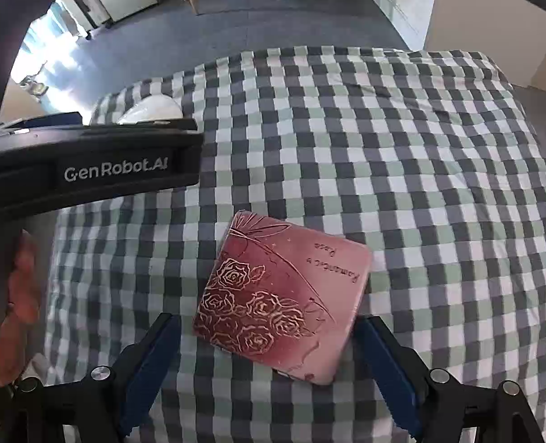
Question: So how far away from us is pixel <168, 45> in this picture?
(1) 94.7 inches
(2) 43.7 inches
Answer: 2

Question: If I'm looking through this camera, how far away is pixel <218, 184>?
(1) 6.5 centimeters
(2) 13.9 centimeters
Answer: 2

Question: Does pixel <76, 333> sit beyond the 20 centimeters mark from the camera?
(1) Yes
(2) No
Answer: 2

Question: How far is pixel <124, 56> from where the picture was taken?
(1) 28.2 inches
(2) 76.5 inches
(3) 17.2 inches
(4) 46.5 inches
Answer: 4

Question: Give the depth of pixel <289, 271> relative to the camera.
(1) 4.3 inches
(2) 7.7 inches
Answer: 1

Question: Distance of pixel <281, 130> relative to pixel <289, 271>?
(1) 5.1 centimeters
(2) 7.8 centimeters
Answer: 2

